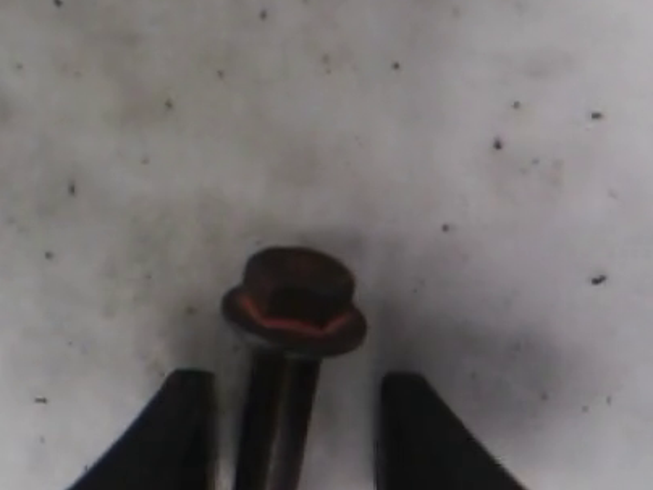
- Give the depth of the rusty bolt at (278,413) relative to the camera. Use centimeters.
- Depth: 12 cm.
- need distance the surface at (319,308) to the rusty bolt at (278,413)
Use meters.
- approx 0.02 m
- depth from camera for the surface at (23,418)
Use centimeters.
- Somewhere near 13 cm.
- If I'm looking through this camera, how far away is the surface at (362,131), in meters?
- It's 0.12 m away.
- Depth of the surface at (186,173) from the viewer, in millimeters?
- Depth: 120 mm.
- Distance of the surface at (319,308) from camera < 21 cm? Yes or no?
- Yes
